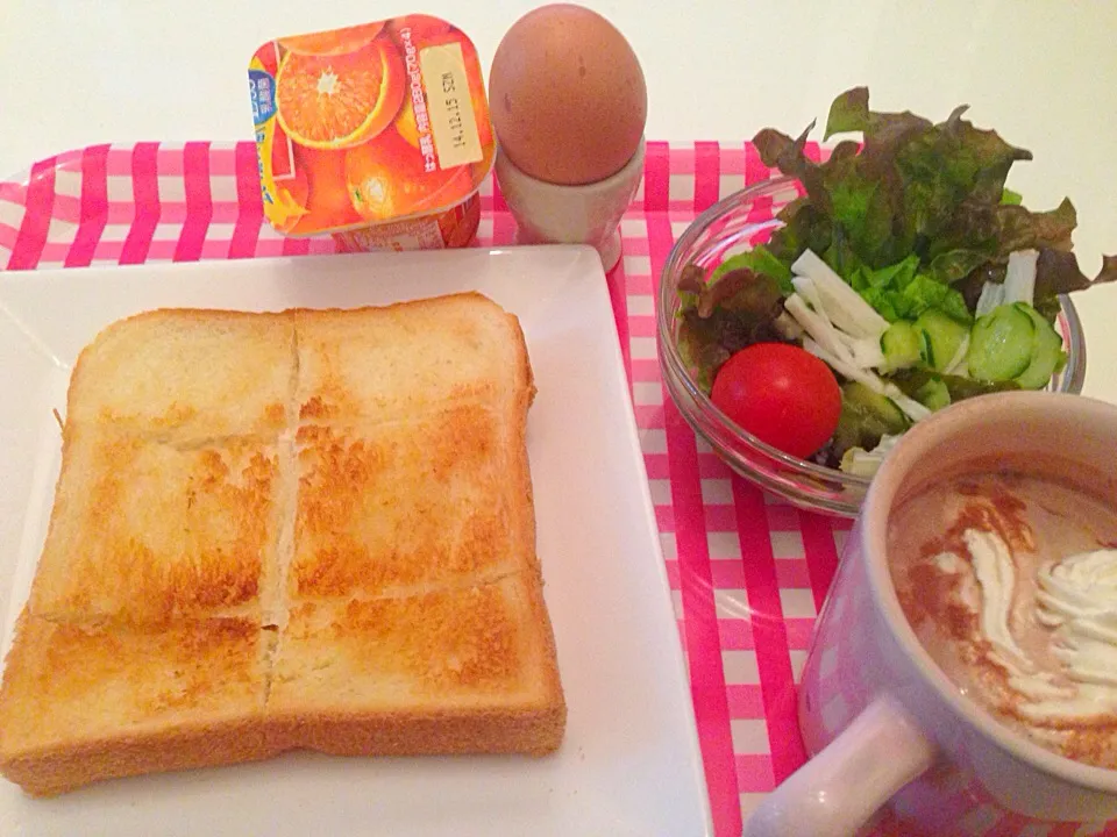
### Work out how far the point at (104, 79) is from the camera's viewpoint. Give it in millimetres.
It's about 480 mm away.

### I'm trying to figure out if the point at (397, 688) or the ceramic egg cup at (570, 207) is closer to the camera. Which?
Looks like the point at (397, 688).

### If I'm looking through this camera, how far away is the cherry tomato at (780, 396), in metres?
It's about 0.319 m away.

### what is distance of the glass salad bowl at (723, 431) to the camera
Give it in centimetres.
It's 32.3 cm away.

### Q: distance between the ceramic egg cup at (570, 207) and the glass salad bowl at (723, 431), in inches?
That's roughly 3.3 in.

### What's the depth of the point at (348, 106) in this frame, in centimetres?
36.5 cm or so.

